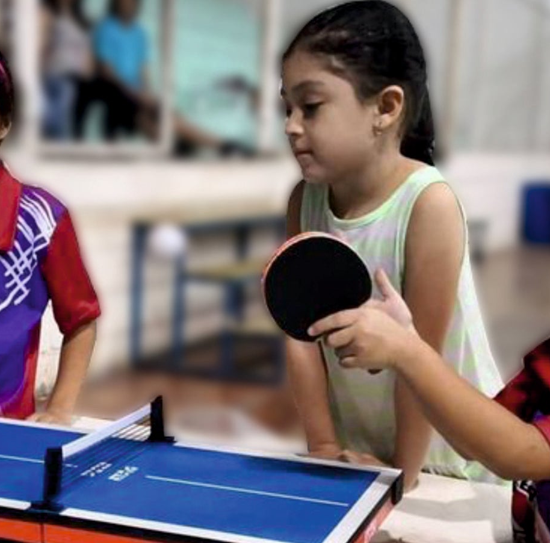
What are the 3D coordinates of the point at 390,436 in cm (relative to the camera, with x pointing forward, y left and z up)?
(112, -13, -19)

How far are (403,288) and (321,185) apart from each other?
5.8 inches

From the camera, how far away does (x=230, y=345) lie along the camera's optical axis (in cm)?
434

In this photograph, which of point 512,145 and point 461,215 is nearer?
point 461,215

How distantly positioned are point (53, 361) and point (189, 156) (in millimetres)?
3757

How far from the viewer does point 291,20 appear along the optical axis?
25.8ft

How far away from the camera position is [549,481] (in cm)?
88

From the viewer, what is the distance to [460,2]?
218 inches

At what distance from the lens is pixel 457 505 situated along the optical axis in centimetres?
106

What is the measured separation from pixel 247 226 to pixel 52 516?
167 inches

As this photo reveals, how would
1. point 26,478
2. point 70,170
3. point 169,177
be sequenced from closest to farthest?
point 26,478
point 70,170
point 169,177

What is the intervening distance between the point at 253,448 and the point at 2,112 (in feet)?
1.55

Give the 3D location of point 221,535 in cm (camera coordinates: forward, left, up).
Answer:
(75, 4, -21)

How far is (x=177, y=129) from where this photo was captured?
5.32 metres

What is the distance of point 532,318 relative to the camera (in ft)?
17.4

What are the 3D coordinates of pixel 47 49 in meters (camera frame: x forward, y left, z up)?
(4.27, 1.00, 0.97)

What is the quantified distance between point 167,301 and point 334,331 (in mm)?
3780

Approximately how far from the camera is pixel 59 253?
1.19m

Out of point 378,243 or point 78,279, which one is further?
point 78,279

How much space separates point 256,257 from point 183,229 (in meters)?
1.03

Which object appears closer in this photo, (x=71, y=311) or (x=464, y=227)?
(x=464, y=227)

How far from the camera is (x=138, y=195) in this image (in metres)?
4.27

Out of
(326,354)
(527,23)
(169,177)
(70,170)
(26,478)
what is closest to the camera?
(26,478)
